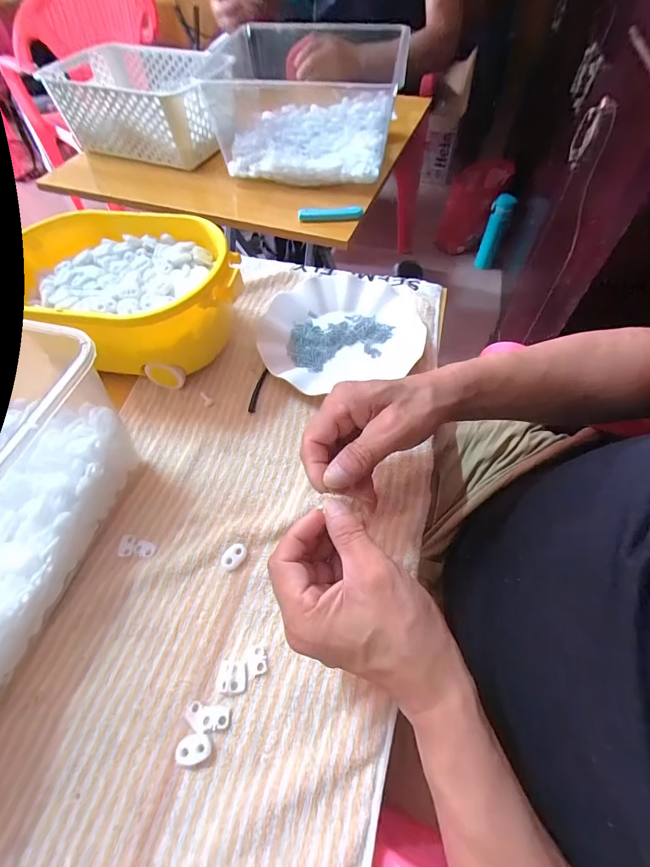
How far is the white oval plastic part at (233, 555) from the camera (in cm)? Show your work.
Opposite edges: (243, 544), (224, 569)
Real span ≈ 2.6 cm
Apparent span = sqrt((243 - 224)^2 + (569 - 544)^2) = 31 px
Focal length ≈ 380 px
Depth = focal length * real span / apparent span = 380 * 2.6 / 31 = 31.9 cm
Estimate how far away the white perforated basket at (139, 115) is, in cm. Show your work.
Opposite edges: (38, 71), (218, 148)
Real span ≈ 36.3 cm
Apparent span = sqrt((218 - 38)^2 + (148 - 71)^2) = 196 px
Depth = focal length * real span / apparent span = 380 * 36.3 / 196 = 70.4 cm
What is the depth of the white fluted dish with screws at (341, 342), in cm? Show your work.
Opposite edges: (256, 334), (427, 334)
Real span ≈ 19.8 cm
Apparent span = 427 - 256 = 171 px
Depth = focal length * real span / apparent span = 380 * 19.8 / 171 = 44.0 cm
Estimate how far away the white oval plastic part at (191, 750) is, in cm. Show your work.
Opposite edges: (175, 750), (212, 750)
Real span ≈ 2.4 cm
Apparent span = 212 - 175 = 37 px
Depth = focal length * real span / apparent span = 380 * 2.4 / 37 = 24.6 cm
